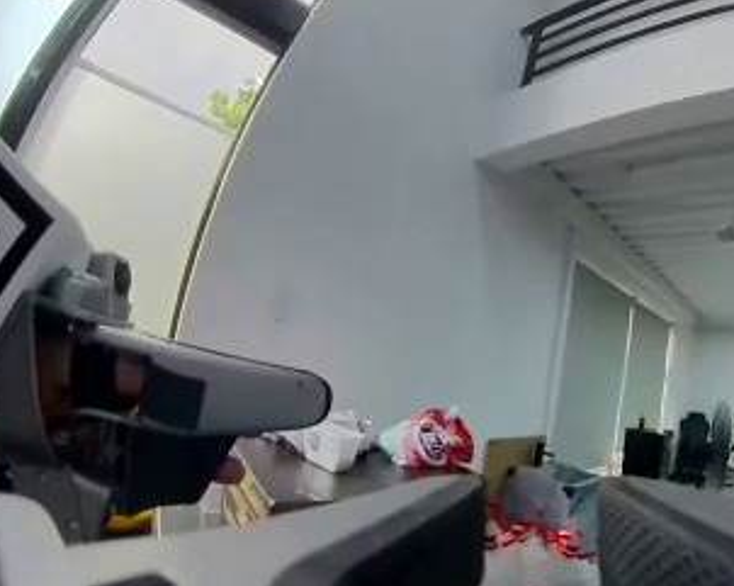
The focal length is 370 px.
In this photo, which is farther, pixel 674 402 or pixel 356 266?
pixel 674 402

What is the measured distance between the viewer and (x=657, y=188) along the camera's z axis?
6.425 ft

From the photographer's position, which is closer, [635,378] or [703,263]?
[703,263]

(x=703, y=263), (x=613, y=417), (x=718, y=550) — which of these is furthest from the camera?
(x=613, y=417)

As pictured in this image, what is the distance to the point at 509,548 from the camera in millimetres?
1324

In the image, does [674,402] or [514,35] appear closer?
[514,35]

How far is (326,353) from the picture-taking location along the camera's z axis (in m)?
1.715

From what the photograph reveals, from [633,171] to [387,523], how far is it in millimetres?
2672

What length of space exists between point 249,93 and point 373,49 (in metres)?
0.657

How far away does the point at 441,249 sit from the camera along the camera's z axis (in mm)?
2015

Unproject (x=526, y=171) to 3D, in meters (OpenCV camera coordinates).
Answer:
(1.011, -0.843, 2.245)

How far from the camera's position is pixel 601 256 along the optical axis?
294.5 centimetres

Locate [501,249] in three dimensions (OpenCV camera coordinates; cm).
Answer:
(84.2, -29.0, 225.3)

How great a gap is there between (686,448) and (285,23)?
6340mm

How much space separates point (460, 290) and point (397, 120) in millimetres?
995

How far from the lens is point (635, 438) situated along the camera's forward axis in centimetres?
259.3

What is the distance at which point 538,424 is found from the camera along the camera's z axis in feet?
7.833

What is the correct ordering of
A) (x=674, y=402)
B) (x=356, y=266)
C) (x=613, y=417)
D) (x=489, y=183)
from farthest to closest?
1. (x=674, y=402)
2. (x=613, y=417)
3. (x=489, y=183)
4. (x=356, y=266)

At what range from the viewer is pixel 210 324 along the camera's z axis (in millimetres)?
1492

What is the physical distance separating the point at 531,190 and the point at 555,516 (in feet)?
7.197

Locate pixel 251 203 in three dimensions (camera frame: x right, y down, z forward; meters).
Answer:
(-0.473, -0.350, 1.568)

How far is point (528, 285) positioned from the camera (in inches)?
93.82

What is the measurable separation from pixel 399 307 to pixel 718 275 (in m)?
3.619
